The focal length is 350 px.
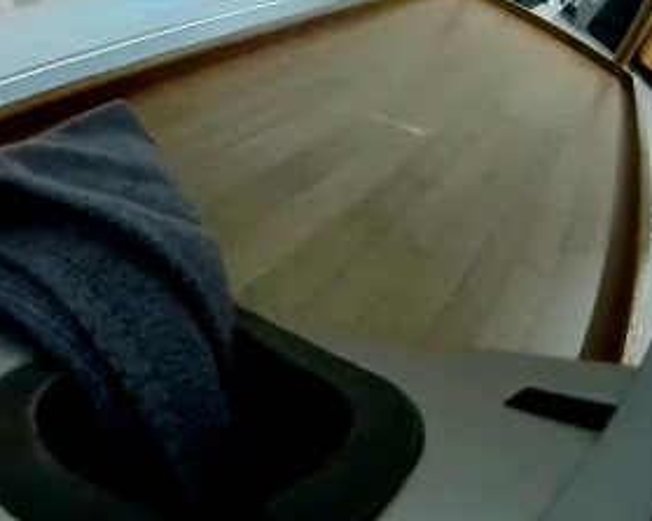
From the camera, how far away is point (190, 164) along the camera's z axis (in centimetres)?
16.0

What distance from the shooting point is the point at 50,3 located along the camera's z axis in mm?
337

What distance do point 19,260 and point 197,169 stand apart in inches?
4.32

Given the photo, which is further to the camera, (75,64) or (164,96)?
(75,64)

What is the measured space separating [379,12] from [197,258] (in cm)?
34.3

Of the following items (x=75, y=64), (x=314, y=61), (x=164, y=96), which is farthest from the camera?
(x=75, y=64)

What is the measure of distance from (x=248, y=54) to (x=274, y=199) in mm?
122

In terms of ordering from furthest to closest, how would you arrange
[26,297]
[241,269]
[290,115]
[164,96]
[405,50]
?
[405,50]
[290,115]
[164,96]
[241,269]
[26,297]

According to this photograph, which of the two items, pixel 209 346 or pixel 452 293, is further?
pixel 452 293

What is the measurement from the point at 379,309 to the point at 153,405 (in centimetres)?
10.7

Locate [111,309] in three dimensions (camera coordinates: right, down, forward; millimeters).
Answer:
(-45, 14, 71)

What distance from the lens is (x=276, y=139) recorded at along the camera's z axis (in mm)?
188

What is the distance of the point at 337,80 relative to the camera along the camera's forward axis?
0.233 m

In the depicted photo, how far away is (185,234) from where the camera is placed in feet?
0.279

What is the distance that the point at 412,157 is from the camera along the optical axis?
0.217 m

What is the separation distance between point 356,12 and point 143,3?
0.457 meters

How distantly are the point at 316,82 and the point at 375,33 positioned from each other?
0.114 m

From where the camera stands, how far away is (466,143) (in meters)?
0.241

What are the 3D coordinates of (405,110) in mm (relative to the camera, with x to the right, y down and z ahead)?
(59, -97, 239)

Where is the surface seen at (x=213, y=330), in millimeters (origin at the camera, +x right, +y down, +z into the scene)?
(-25, 18, 86)

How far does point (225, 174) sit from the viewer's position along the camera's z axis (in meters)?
0.166

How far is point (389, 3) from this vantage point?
324 millimetres

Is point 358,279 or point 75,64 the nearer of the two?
point 358,279
